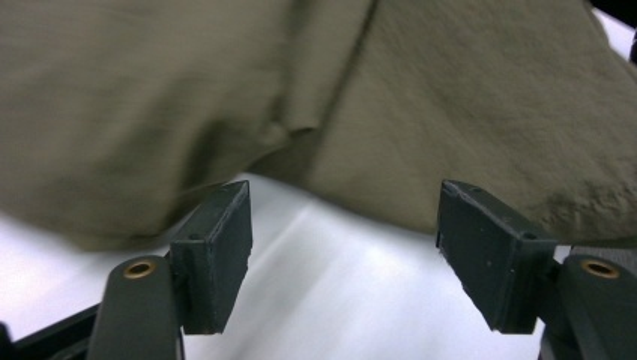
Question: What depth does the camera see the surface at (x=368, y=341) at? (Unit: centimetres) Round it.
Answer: Approx. 14 cm.

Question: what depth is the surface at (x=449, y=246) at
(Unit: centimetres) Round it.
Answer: Approx. 10 cm.

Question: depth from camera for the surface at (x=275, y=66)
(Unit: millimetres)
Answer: Approx. 173 mm.

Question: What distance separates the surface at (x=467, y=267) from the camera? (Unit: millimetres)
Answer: Approx. 86 mm.

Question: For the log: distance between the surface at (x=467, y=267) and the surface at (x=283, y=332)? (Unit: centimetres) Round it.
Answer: Approx. 8 cm.

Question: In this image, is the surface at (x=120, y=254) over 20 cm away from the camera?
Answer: No.

